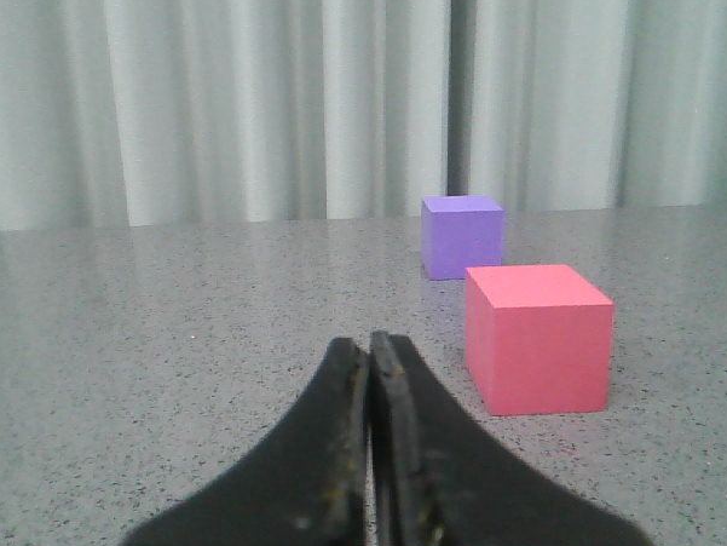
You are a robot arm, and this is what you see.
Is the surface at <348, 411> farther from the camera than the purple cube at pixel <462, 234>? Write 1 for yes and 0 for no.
0
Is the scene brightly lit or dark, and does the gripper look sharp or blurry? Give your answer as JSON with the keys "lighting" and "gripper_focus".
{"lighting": "bright", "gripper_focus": "blurry"}
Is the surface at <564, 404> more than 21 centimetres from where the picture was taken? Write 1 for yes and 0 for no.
1
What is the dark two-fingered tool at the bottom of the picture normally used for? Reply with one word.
Gripping
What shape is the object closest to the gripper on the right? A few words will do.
A cube-like block
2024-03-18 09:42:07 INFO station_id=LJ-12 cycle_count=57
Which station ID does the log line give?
The log line gives the station ID as LJ-12.
